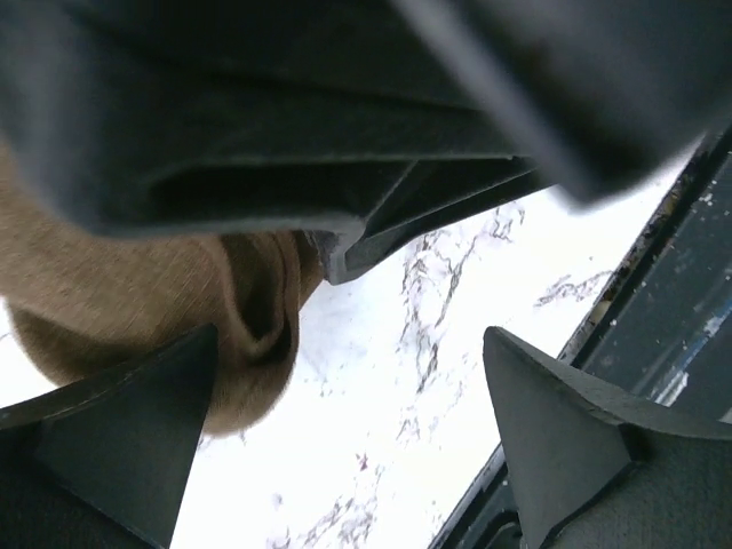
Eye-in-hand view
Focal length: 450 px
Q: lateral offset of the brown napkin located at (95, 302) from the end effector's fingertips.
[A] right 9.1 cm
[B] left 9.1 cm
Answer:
[B] left 9.1 cm
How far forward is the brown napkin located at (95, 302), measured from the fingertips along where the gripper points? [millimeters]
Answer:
14 mm
